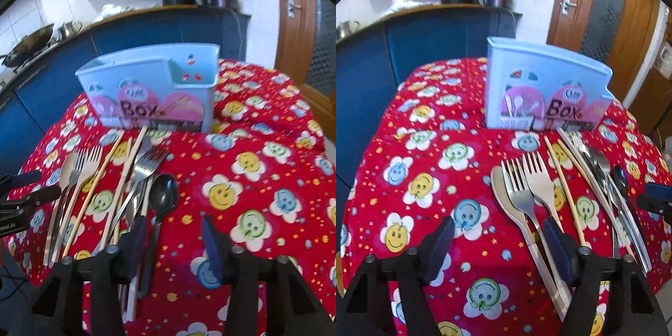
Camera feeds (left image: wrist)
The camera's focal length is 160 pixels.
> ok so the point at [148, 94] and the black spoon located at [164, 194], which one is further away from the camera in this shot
The point at [148, 94].
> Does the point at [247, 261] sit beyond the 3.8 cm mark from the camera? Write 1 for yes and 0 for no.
1
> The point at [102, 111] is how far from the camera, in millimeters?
221 mm.
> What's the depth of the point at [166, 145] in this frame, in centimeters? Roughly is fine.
20 cm.
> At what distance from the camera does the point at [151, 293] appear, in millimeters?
106 mm.
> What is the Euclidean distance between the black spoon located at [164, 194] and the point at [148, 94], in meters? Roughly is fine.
0.12 m.
